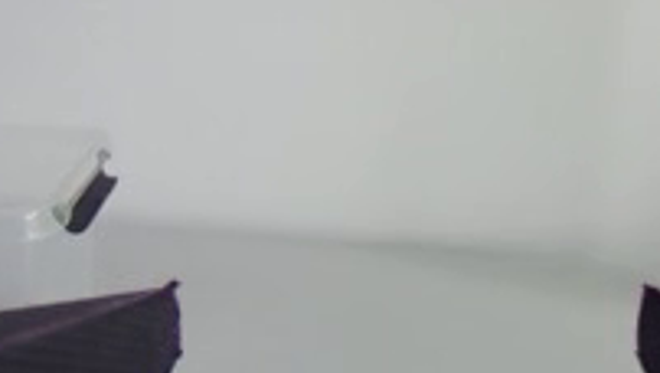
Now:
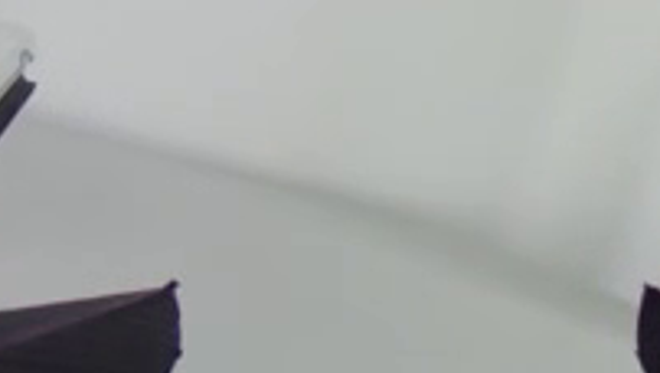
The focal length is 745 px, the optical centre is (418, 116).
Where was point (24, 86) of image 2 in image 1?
[106, 181]
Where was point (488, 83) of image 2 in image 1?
[545, 110]
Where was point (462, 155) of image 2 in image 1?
[535, 184]
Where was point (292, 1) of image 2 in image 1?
[345, 69]
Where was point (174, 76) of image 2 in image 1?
[248, 160]
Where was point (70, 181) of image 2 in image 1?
[164, 272]
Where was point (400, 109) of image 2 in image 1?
[467, 151]
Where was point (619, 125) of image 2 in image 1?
out of view
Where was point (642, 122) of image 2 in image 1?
out of view
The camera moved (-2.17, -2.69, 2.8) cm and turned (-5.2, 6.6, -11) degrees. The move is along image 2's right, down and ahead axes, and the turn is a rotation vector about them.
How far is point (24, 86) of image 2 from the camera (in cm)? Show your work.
In image 1: (106, 181)
Lens distortion: too large to triangulate
Estimated depth ≈ 43.3 cm
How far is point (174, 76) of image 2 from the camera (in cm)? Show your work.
In image 1: (248, 160)
Lens distortion: too large to triangulate
Estimated depth ≈ 75.4 cm
